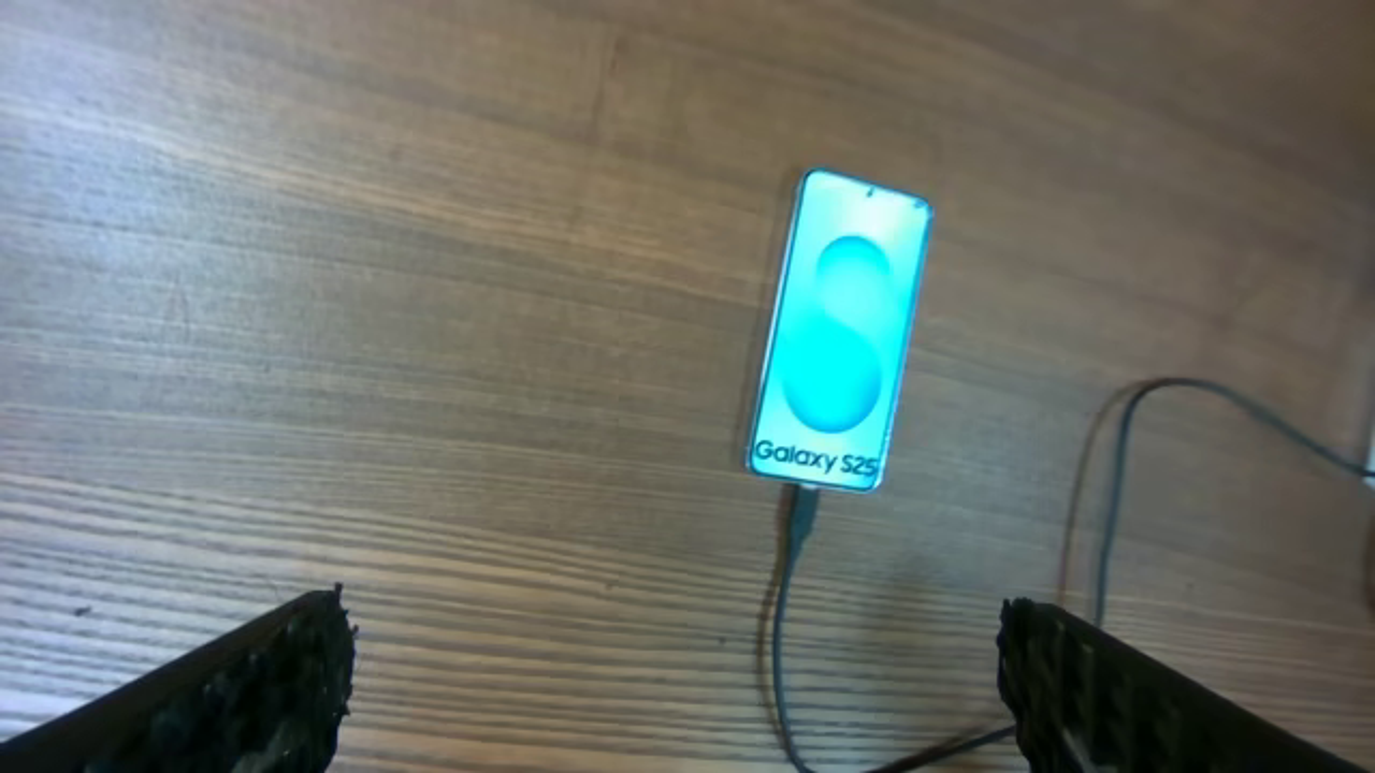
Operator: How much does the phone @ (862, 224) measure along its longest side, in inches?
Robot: 5.7
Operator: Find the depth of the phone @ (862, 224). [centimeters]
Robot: 33.2
